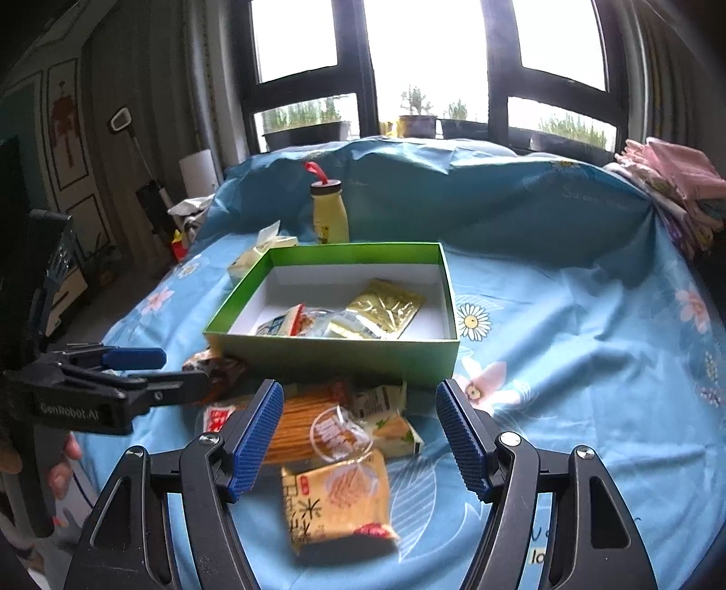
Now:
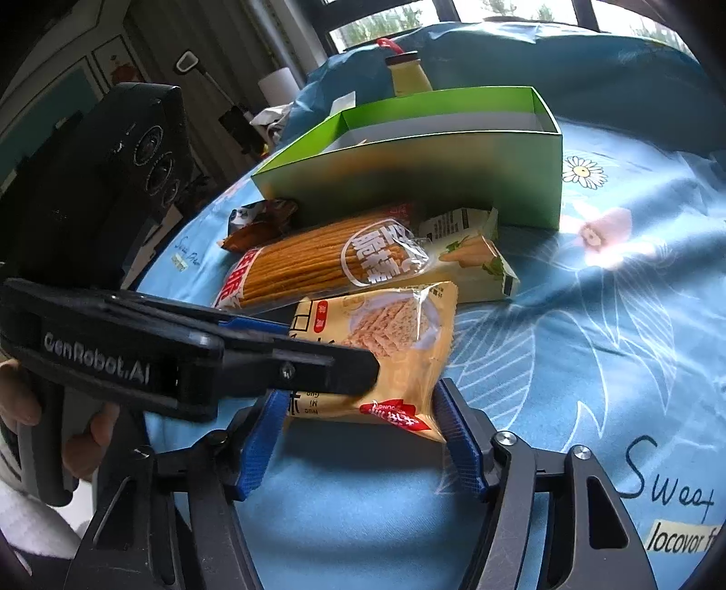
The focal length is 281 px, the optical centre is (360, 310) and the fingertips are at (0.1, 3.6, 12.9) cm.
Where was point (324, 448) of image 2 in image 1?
[323, 556]
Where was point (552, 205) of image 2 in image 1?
[446, 377]
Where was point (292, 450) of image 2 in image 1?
[303, 561]
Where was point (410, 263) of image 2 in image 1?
[359, 444]
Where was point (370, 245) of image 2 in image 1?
[330, 431]
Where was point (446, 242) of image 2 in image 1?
[375, 419]
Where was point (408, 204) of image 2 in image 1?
[343, 383]
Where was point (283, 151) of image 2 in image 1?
[224, 306]
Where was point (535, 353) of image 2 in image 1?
[436, 481]
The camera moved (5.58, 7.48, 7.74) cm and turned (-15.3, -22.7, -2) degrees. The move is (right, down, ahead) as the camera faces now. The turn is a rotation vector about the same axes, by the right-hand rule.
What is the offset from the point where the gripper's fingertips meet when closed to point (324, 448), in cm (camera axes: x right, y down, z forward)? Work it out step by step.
Same point in image 1: (323, 556)
Lens distortion: too large to triangulate
Estimated depth ≈ 11.7 cm
Right of the camera ≈ -1.7 cm
Down from the camera ≈ 6.3 cm
From the fingertips = (right, down, depth) − fingertips = (-1.7, 6.3, 11.7) − (0.1, 3.6, 12.9) = (-1.8, 2.7, -1.2) cm
Would the fingertips close on that exact spot? no
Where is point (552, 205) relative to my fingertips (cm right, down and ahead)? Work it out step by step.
Same point in image 1: (446, 377)
Lens distortion: too large to triangulate
Estimated depth ≈ 14.2 cm
Right of the camera ≈ 12.5 cm
Down from the camera ≈ -6.8 cm
From the fingertips = (right, down, depth) − fingertips = (12.5, -6.8, 14.2) − (0.1, 3.6, 12.9) = (12.4, -10.4, 1.3) cm
Would the fingertips close on that exact spot? no
